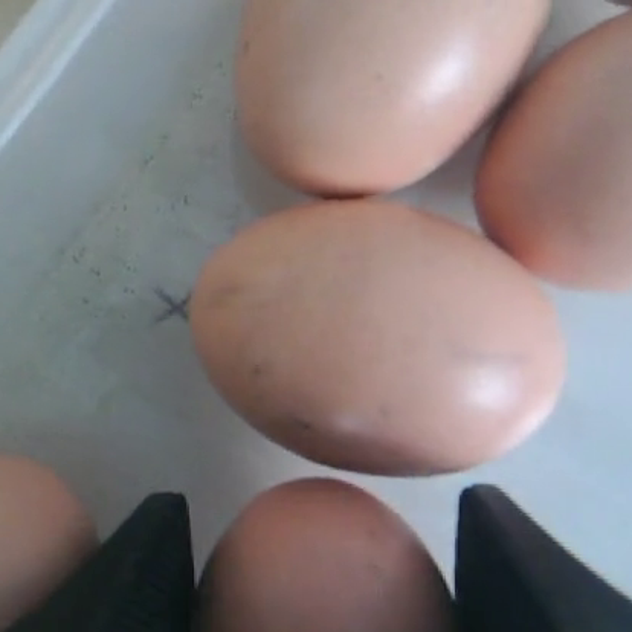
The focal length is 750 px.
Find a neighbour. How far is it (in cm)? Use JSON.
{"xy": [376, 338], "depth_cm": 10.5}
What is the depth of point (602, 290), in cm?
12.4
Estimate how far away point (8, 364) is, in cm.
14.0
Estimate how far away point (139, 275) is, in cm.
14.3
